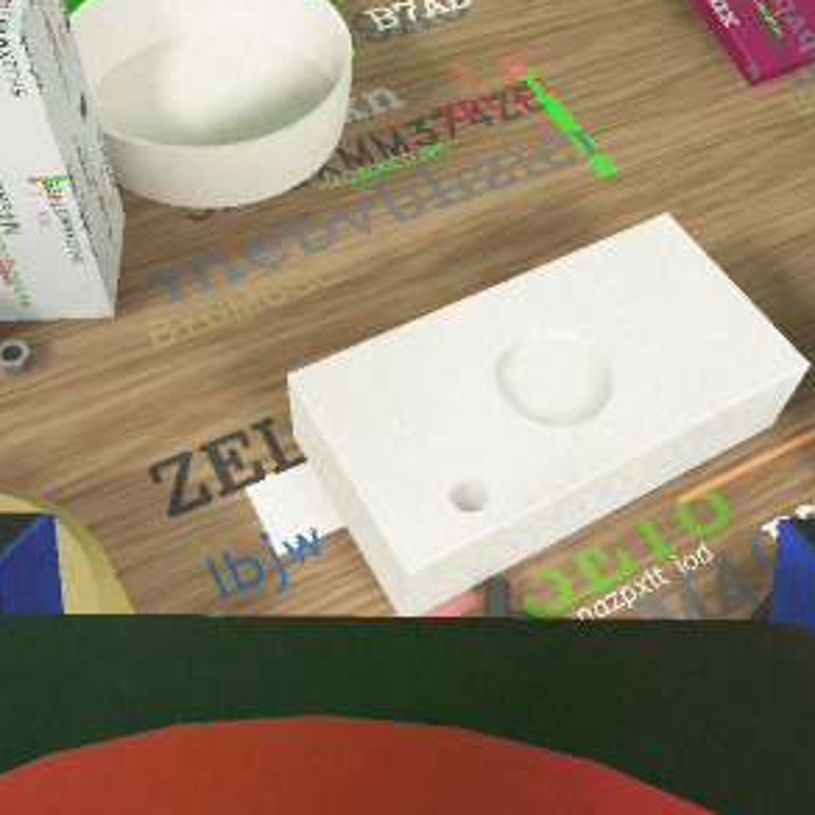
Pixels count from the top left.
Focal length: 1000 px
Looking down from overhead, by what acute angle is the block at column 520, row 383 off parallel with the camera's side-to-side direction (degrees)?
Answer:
30
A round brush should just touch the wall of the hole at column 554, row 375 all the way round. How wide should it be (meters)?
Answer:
0.033
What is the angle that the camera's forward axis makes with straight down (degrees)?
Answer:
33
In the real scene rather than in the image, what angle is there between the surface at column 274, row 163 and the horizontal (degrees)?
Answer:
84
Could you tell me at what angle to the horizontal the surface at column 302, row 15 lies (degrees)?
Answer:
84
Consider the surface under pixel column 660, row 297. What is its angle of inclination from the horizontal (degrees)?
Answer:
0
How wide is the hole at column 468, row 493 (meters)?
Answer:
0.011
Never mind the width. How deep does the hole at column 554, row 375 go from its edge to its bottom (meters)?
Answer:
0.004
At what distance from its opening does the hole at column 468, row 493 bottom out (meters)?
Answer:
0.005
